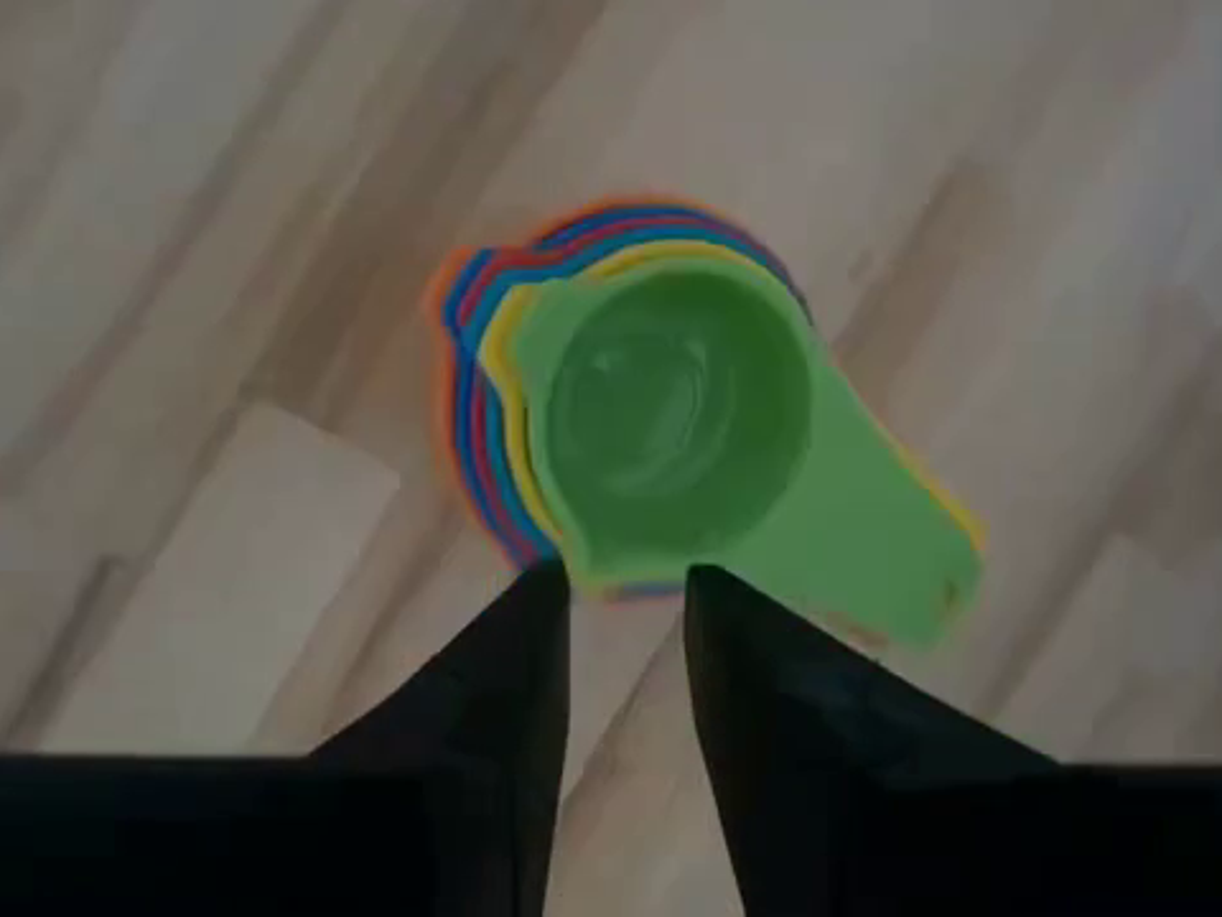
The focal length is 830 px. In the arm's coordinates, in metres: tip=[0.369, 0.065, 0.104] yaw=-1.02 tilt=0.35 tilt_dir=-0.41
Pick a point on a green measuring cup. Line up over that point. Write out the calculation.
Green measuring cup: pixel (711, 449)
Where the gripper would land: (550, 532)
Gap right in the picture ≈ 0.039 m
Gap up in the picture ≈ 0.012 m
Picture right, in the arm's axes = (cos(yaw), sin(yaw)) = (cos(-1.02), sin(-1.02)) = (0.523, -0.852)
Picture up, in the arm's axes = (-sin(yaw), cos(yaw)) = (0.852, 0.523)
Move = gap right · picture right + gap up · picture up = 0.039 · (0.523, -0.852) + 0.012 · (0.852, 0.523) = (0.031, -0.027) m
Goal = tip + move = (0.369, 0.065) + (0.031, -0.027) = (0.400, 0.038) m
Length of the move = √(0.031² + (-0.027)²) = 0.041 m
Lined up before the move (within 0.02 m)? 0.041 ≥ 0.02, so no
